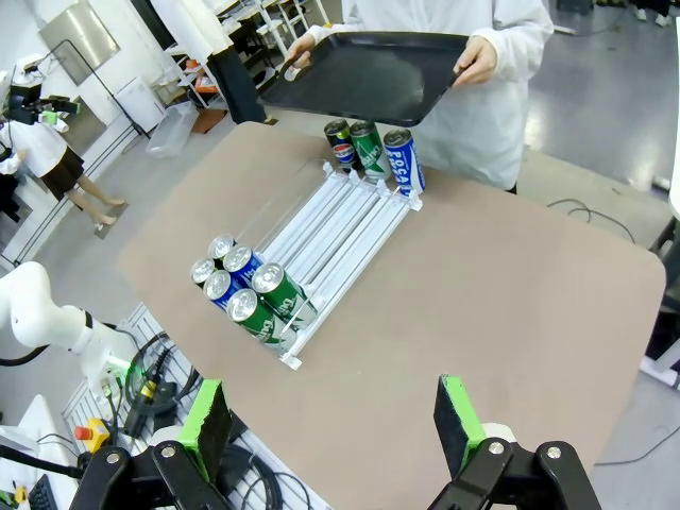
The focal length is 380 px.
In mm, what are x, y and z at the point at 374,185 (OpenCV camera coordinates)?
(69, -156, 768)

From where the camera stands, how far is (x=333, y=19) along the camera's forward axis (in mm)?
3700

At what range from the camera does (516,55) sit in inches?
22.32

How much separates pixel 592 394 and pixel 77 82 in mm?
4649

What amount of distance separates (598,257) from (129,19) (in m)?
4.674

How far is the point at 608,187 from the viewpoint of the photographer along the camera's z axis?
1.559m

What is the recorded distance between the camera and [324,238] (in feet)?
2.427

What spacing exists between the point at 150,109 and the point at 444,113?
3632 mm

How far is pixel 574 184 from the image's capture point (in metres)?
1.635

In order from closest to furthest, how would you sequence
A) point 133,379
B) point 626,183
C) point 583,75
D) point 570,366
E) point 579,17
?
point 570,366 < point 133,379 < point 626,183 < point 583,75 < point 579,17

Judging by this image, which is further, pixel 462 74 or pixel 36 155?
pixel 36 155

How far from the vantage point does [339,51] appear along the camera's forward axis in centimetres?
77.6

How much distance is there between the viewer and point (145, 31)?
11.150 ft

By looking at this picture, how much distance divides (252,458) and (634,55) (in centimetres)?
336.8

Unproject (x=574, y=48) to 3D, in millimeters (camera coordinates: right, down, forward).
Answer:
(1776, -1630, 2225)

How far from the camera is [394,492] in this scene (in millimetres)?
457

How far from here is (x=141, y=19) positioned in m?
3.305

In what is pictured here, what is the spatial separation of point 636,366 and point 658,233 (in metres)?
1.416

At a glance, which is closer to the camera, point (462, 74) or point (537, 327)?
point (537, 327)

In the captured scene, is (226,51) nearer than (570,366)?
No

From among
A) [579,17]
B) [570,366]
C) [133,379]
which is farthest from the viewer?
[579,17]

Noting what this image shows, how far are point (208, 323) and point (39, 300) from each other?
404 millimetres

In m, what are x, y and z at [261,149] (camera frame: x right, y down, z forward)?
(-0.214, -0.310, 1.011)
